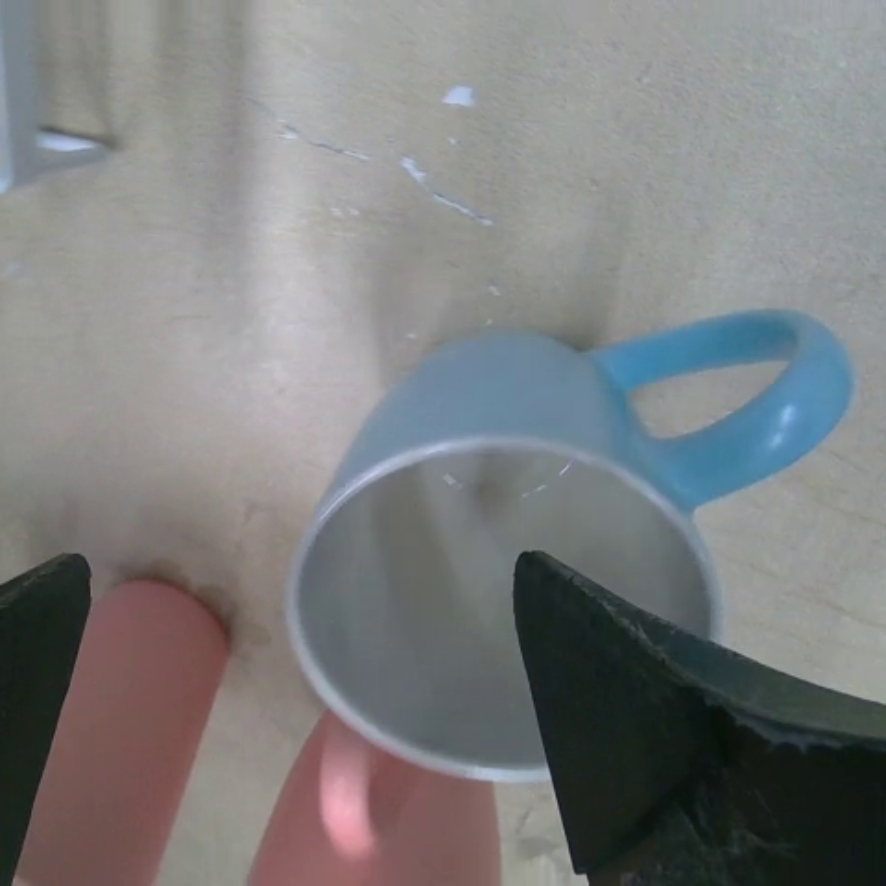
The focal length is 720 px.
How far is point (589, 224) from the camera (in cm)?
19.9
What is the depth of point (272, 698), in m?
0.311
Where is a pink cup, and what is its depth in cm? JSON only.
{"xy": [364, 816], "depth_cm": 19.7}
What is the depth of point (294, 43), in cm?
19.4
